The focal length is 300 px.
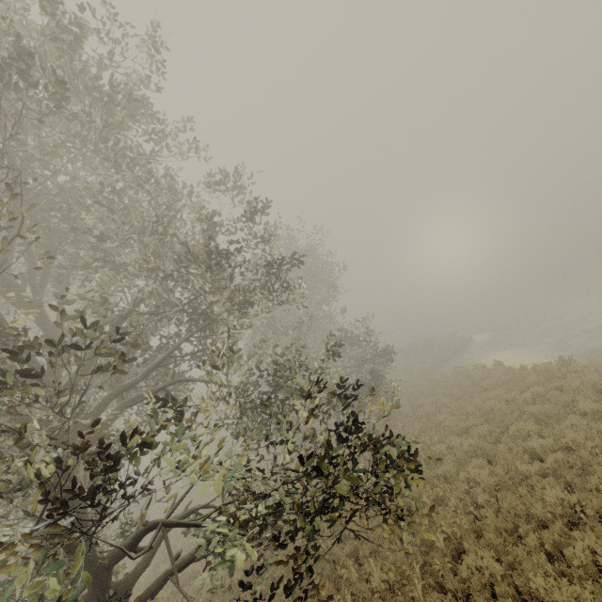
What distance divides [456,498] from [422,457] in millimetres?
3122

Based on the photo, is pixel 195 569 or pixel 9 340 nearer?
pixel 9 340

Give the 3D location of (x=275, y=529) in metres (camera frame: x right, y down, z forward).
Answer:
(-0.62, 5.46, 7.20)

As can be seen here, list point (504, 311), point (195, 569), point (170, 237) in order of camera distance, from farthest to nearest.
point (504, 311), point (195, 569), point (170, 237)

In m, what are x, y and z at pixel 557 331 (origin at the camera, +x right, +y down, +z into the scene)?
(18.65, 2.22, 21.91)

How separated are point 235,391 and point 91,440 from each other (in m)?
3.07

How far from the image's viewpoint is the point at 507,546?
6309mm

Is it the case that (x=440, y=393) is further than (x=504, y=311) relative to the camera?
No

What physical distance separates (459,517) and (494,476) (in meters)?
1.66

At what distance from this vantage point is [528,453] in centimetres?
917

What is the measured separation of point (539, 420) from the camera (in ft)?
33.8

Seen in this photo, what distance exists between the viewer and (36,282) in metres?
6.95

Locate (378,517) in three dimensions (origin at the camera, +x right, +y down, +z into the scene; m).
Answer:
(2.42, 6.77, 9.40)

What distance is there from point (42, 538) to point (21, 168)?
701 cm

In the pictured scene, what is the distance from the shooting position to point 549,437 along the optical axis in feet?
29.9

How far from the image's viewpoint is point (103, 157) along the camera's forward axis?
695 centimetres

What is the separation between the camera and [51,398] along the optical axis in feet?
19.2

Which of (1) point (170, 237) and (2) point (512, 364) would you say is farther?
(2) point (512, 364)

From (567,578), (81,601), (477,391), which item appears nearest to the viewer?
(81,601)

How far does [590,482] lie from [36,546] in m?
9.51

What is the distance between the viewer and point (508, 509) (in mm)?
6953

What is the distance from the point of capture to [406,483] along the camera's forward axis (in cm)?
510
